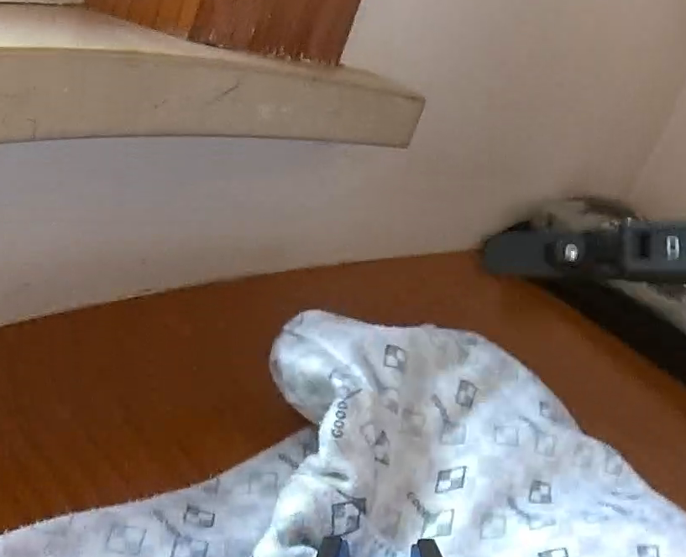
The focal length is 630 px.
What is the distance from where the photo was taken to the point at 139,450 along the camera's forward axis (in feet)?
0.636

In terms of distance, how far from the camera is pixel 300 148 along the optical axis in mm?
309

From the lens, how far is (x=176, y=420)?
213 mm

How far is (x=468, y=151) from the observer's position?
427 mm

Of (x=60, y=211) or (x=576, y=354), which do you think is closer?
(x=60, y=211)

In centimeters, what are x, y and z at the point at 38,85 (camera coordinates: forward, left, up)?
(15.4, 8.4, 5.7)

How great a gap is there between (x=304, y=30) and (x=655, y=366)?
1.134 ft

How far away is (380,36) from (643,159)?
0.530m

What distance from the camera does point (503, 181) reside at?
1.586 ft

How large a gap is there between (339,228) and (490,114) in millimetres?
148

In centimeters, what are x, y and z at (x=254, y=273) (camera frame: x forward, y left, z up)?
(33.0, 4.6, 0.4)

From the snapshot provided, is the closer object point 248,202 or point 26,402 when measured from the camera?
point 26,402

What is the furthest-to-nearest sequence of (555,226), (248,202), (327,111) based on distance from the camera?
(555,226)
(248,202)
(327,111)

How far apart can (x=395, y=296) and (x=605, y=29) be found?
315mm

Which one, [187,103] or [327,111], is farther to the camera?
[327,111]

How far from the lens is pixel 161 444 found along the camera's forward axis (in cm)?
20.1

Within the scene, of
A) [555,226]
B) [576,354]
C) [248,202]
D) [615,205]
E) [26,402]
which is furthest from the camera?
[615,205]

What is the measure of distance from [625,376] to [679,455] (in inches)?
3.14

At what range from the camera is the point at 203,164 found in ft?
0.881

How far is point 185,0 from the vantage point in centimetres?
21.7

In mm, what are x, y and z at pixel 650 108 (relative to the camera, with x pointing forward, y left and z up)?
(637, -341, 208)

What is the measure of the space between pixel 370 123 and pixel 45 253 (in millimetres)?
146

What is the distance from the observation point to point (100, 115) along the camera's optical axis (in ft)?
0.571
